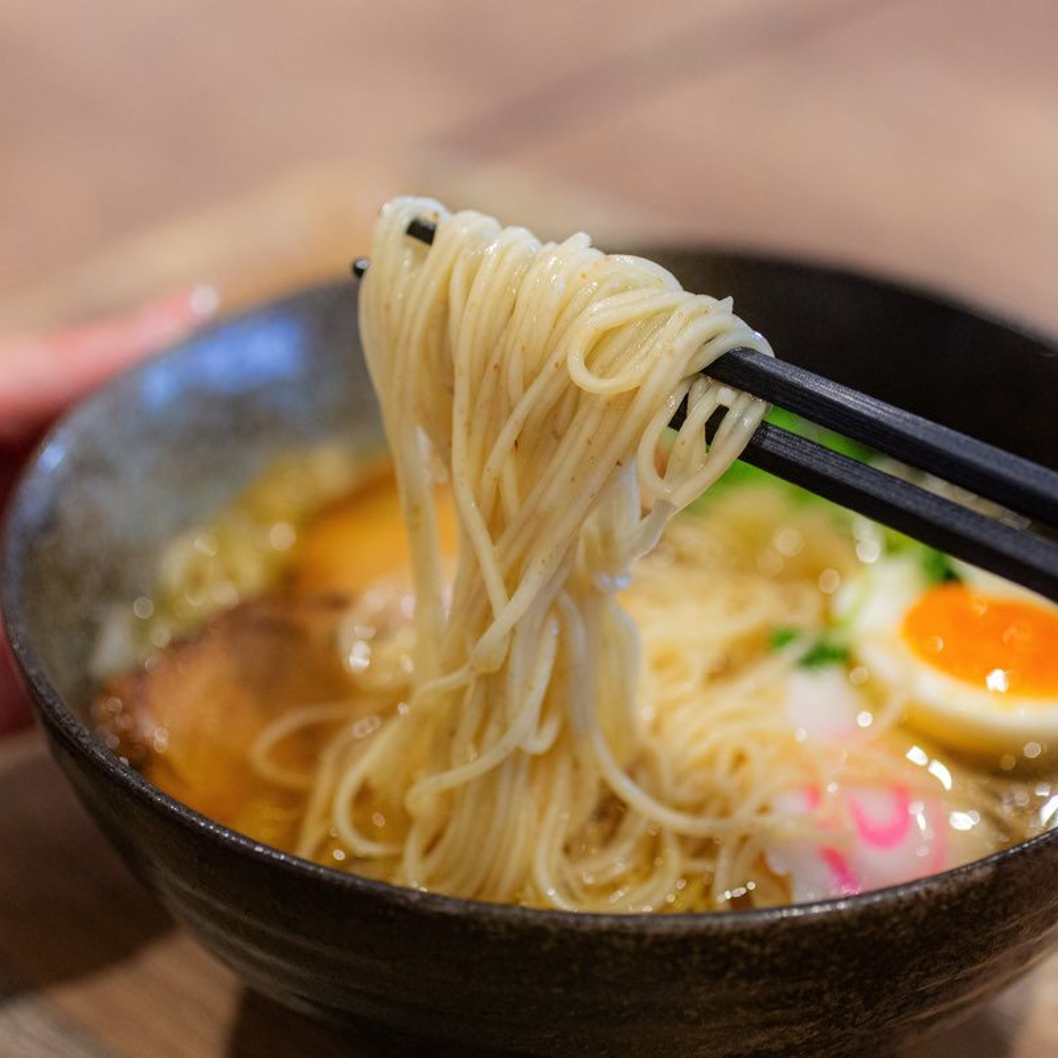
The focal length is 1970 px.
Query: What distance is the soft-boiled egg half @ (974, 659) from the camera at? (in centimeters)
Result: 36.0 cm
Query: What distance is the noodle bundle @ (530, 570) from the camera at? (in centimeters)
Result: 30.1 cm
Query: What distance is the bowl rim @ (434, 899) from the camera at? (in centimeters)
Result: 26.0 cm
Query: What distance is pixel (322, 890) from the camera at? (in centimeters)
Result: 26.4 cm
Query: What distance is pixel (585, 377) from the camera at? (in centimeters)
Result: 28.6 cm
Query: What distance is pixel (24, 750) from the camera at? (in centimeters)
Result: 38.6 cm
